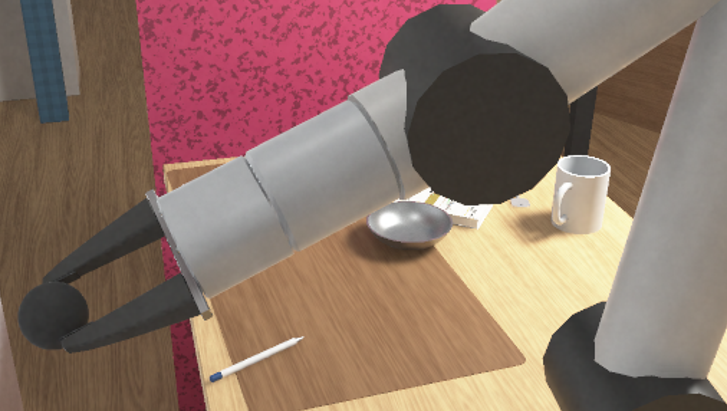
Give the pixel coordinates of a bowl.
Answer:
[410,224]

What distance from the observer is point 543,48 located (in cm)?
53.6

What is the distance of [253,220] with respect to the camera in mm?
542

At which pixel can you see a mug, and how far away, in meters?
(579, 194), 1.244 meters

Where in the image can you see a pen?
[255,359]

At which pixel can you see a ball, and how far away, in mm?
(52, 313), 536 mm

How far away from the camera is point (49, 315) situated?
536mm

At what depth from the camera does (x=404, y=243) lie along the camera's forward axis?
1185mm

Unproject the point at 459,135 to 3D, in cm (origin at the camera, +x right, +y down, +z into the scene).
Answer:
(5.8, -4.3, 54.9)

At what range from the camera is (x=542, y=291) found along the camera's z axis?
1.140 meters

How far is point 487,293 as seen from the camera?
3.714 feet

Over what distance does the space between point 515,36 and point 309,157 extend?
0.144 m

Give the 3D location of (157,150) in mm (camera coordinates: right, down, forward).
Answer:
(-387, -104, 1666)

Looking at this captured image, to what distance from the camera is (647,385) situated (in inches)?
23.59

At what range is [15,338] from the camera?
7.501 feet

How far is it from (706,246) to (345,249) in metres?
0.705
